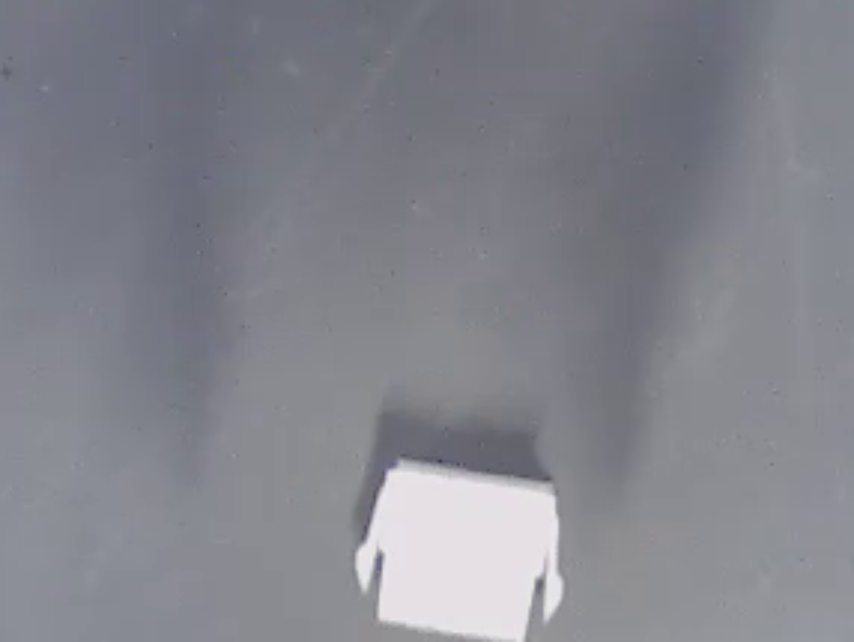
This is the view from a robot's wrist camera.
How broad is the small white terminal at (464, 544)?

Approximately 2.9 centimeters.

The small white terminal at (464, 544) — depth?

Approximately 12.1 centimeters.

